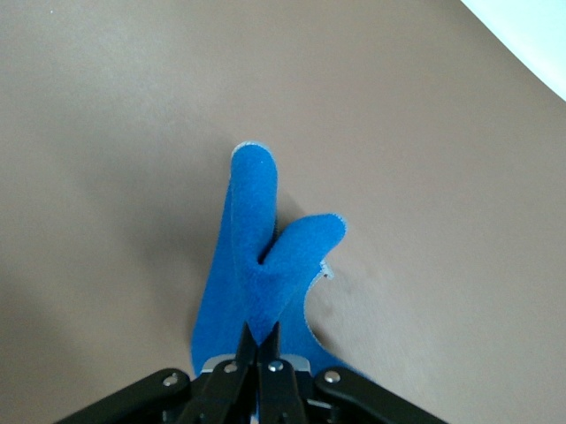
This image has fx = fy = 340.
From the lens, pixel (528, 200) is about 0.29 m away.
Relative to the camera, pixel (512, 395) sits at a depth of 0.27 m.
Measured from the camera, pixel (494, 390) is 0.27 m away.
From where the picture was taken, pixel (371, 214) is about 0.29 m away.
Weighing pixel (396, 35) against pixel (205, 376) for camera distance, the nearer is pixel (205, 376).
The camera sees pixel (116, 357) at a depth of 0.27 m.
